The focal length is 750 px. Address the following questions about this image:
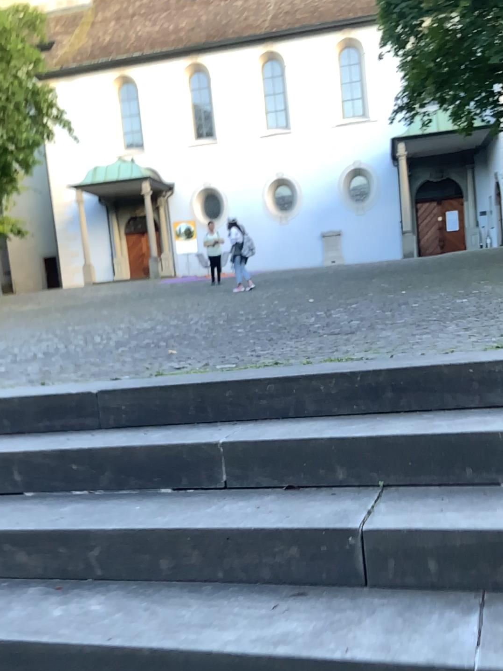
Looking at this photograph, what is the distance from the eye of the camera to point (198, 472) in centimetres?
222

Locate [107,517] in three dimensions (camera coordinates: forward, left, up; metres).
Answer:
(1.99, 0.39, -0.49)

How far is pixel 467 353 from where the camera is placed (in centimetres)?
240

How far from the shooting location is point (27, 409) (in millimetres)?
2822

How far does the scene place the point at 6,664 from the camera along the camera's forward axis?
1.68 meters

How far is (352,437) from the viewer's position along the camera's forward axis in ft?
6.82

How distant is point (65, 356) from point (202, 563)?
2.83 m

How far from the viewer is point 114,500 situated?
2.17 meters

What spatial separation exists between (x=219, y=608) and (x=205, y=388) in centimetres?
98

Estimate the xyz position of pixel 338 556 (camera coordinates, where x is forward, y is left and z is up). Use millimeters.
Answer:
(1722, -202, -514)

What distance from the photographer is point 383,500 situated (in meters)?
1.91

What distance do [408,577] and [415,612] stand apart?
0.10 meters

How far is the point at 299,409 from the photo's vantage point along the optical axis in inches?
94.1

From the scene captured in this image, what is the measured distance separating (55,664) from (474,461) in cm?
114

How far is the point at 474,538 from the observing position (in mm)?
1630

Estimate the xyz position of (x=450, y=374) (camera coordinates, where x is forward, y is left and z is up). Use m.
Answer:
(2.30, -0.61, -0.12)
